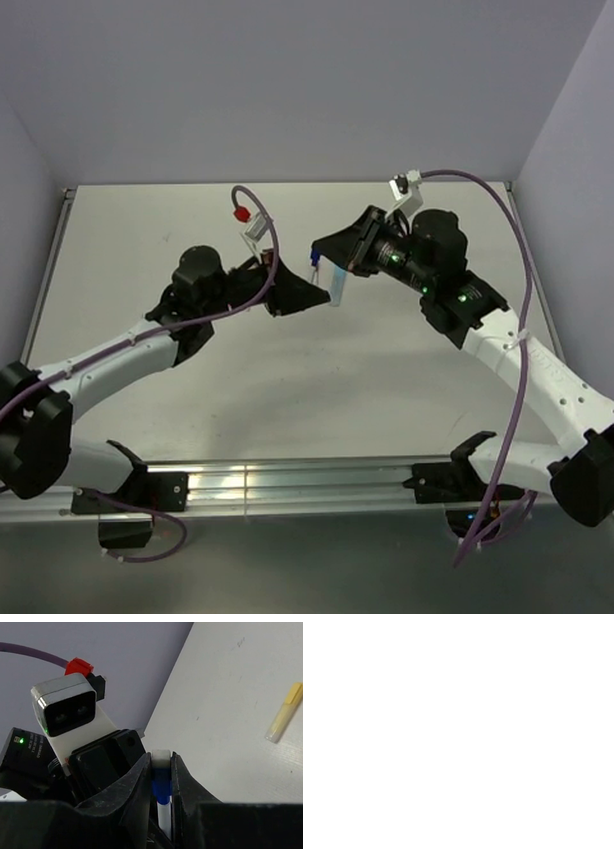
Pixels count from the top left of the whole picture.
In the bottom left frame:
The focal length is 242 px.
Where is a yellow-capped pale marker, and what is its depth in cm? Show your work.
Pixel: (286, 712)
Endpoints: (270, 740), (302, 682)
Apparent size = sqrt((302 - 270)^2 + (740 - 682)^2) = 66 px
Real size: about 11.7 cm
Distance = focal length * real size / apparent size = 242 * 11.7 / 66 = 42.9 cm
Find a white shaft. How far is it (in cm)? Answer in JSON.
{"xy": [164, 814], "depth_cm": 17.0}
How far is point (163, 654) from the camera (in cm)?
81.8
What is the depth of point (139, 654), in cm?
77.4
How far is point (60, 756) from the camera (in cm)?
19.9
